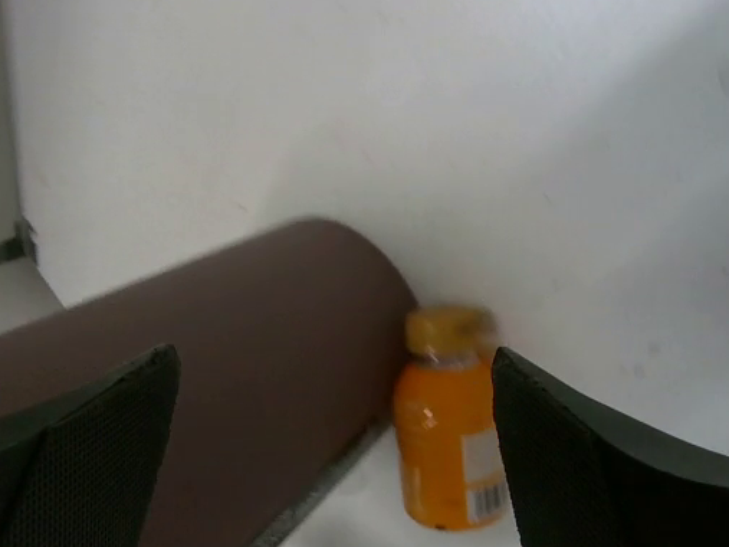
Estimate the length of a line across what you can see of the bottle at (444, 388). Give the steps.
True size ≈ 12.2 cm
Edge pixels: (436, 307), (458, 530)
Size in pixels = √((458 - 436)² + (530 - 307)²) = 224 px
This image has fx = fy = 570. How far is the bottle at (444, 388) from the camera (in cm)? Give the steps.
Depth = focal length · true size / size in pixels = 570 · 12.2 / 224 = 31.0 cm
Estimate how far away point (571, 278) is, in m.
0.276
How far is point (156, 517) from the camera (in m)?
0.224
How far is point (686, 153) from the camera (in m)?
0.219
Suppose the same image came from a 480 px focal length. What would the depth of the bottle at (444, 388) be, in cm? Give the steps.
Depth = focal length · true size / size in pixels = 480 · 12.2 / 224 = 26.1 cm
